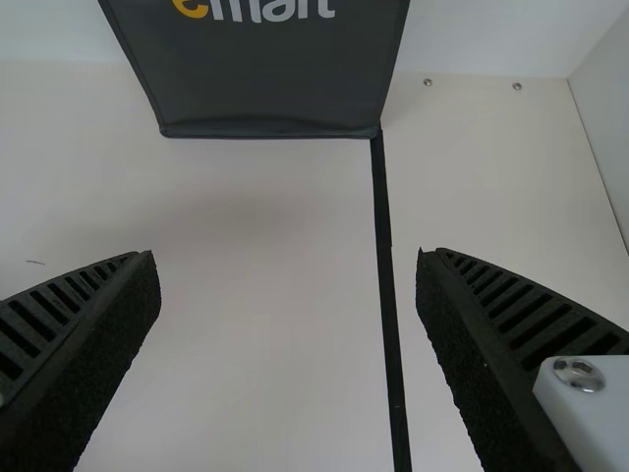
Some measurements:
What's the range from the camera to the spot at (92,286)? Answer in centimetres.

9.5 centimetres

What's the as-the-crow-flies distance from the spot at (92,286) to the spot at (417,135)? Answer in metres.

0.514 metres

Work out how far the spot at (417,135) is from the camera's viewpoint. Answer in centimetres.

54.3 centimetres

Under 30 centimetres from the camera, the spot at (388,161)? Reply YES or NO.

NO

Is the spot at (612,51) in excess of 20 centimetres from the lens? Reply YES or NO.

YES

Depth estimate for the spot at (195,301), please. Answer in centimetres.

43.2 centimetres

